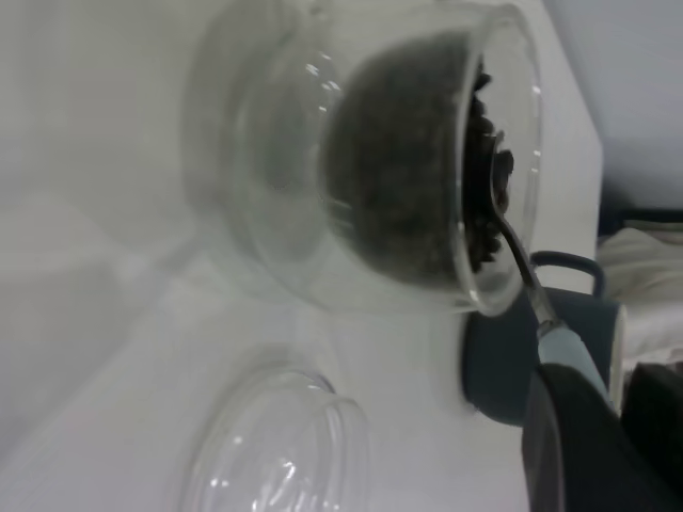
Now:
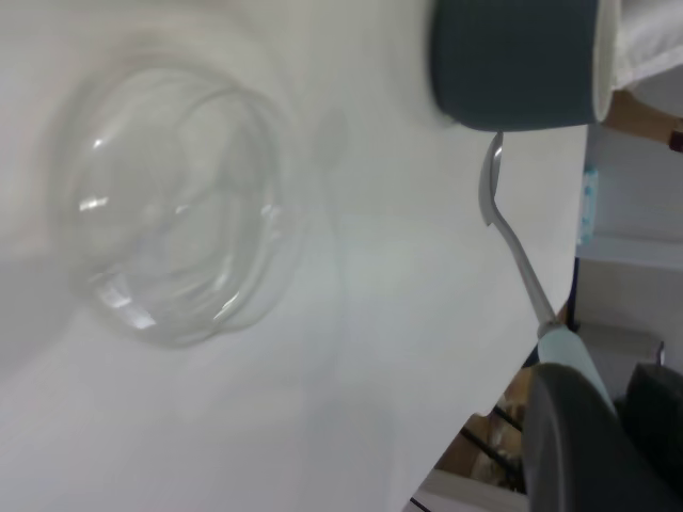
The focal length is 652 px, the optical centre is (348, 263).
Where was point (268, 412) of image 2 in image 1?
out of view
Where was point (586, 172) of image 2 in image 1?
hidden
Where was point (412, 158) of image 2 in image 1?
[442, 443]
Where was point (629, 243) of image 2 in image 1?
out of view
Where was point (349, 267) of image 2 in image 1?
out of view
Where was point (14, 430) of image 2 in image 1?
out of view
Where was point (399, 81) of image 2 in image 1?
[437, 374]
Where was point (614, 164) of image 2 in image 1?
hidden
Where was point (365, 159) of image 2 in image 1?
[403, 444]
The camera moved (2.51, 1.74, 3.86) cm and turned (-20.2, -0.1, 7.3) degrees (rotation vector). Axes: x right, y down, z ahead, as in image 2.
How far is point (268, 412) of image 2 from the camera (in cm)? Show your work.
In image 1: out of view, so can't triangulate
Depth ≈ 27.5 cm
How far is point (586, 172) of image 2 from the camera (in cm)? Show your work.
In image 1: hidden, so can't triangulate
Depth ≈ 160.3 cm
